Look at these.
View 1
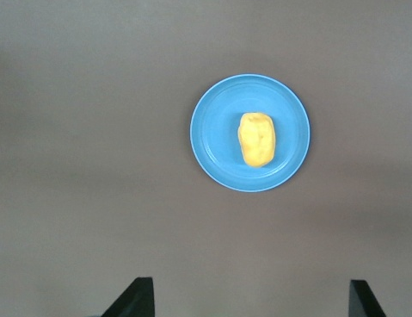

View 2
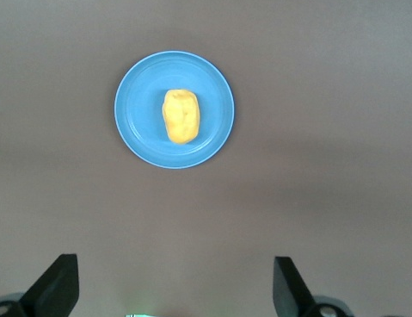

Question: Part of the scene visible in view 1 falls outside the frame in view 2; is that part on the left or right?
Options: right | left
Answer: left

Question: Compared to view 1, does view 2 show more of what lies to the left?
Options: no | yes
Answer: no

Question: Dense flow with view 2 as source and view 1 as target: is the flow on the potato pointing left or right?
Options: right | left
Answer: right

